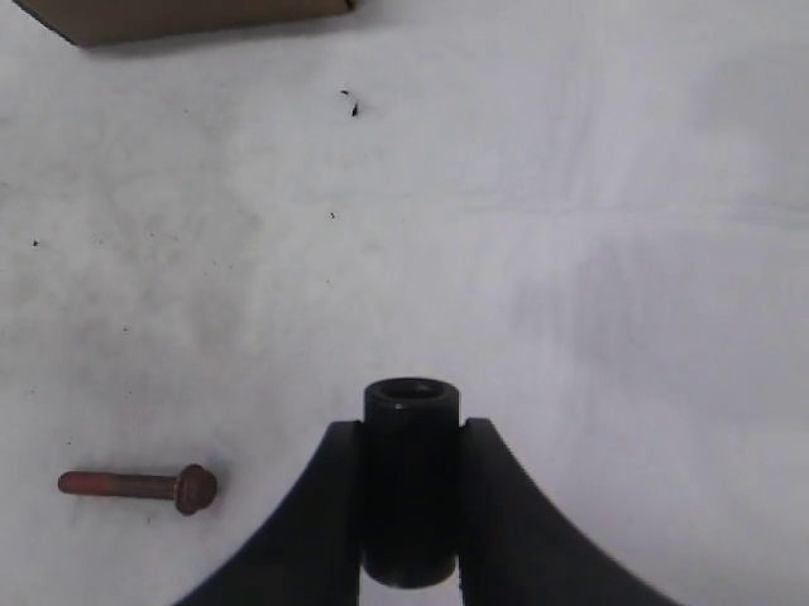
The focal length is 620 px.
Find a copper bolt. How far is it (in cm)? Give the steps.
Pixel: (192, 491)
Edge pixels: (61, 489), (216, 489)
Apparent size = 216 - 61 = 155 px
Real size: about 6.9 cm
Distance = focal length * real size / apparent size = 620 * 6.9 / 155 = 27.6 cm
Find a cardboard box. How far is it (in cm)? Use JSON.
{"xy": [85, 22], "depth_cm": 28.1}
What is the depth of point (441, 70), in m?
0.273
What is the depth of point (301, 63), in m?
0.286
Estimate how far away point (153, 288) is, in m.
0.283
